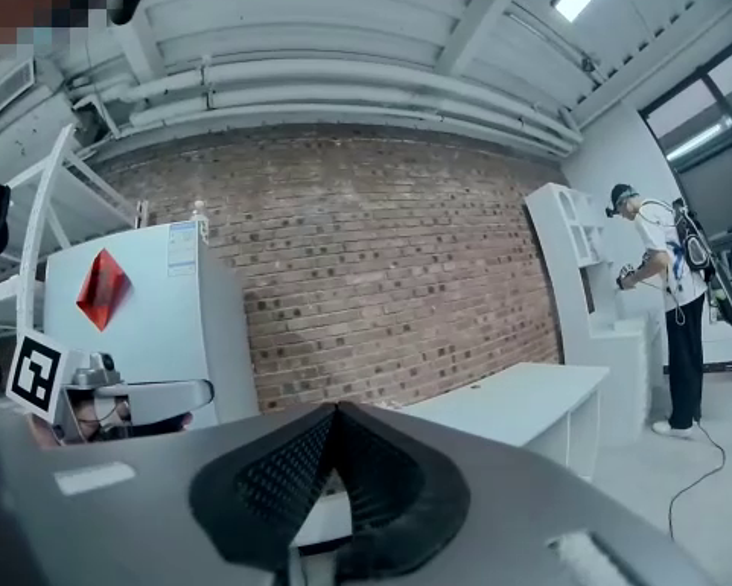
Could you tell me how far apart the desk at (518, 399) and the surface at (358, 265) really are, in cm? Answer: 99.5
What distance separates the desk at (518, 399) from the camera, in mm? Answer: 894
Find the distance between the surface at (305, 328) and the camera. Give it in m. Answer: 1.053
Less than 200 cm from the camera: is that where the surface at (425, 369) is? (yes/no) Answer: yes
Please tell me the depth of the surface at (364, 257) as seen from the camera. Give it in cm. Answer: 120.1
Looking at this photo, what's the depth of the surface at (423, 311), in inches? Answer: 49.1
